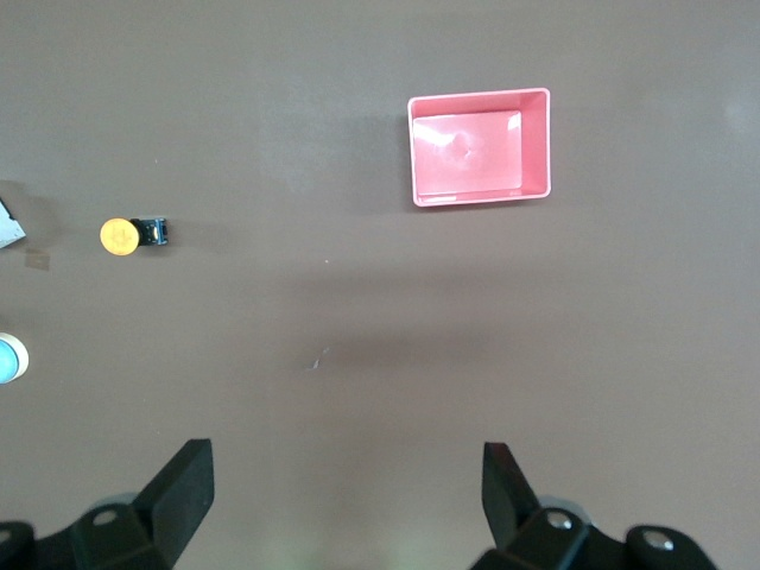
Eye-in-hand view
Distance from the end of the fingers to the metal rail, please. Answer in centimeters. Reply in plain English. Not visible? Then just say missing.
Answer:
missing
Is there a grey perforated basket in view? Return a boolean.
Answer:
False
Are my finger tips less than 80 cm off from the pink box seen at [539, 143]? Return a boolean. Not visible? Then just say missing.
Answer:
True.
